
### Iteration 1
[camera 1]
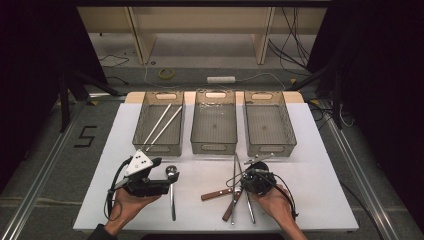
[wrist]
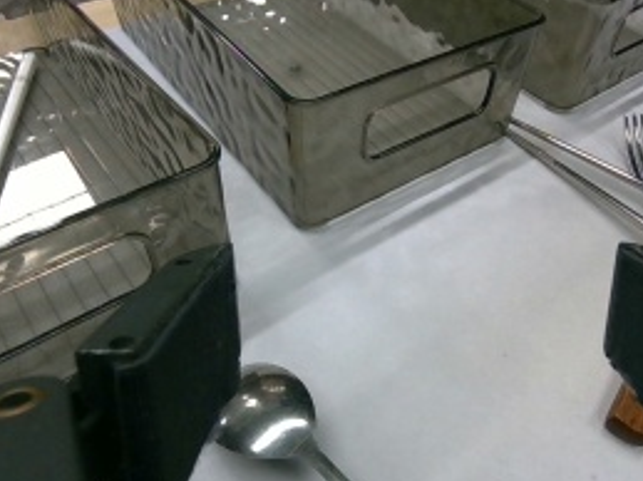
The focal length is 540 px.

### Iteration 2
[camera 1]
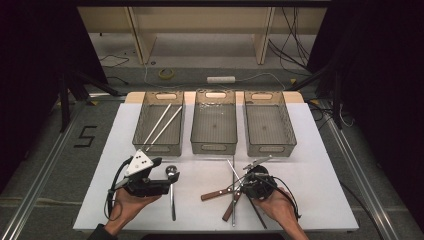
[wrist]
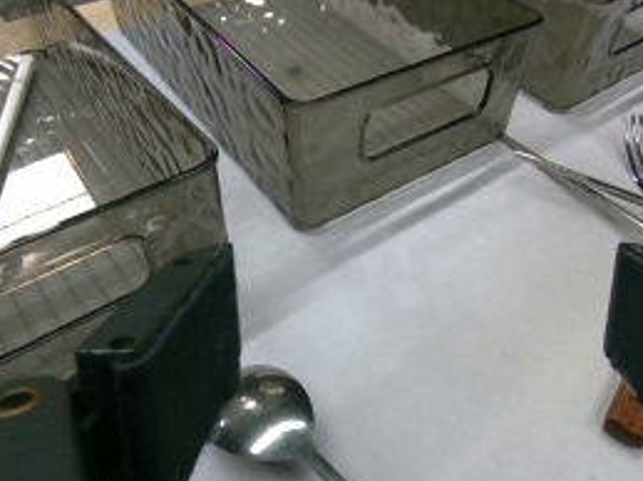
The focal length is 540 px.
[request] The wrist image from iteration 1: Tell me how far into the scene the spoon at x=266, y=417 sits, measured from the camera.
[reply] 19.6 centimetres
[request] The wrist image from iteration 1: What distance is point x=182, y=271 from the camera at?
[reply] 8.9 centimetres
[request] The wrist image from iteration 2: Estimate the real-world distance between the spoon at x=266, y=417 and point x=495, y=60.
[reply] 19.8 centimetres
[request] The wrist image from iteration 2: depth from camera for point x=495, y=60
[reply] 26.1 centimetres
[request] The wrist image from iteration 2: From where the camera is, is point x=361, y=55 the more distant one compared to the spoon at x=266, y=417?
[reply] Yes
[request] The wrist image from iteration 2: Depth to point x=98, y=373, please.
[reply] 6.7 centimetres
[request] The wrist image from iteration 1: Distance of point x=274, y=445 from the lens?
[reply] 19.0 centimetres
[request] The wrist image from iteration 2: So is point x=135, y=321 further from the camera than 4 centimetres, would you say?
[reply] Yes
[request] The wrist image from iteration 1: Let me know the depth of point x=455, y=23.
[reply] 32.1 centimetres
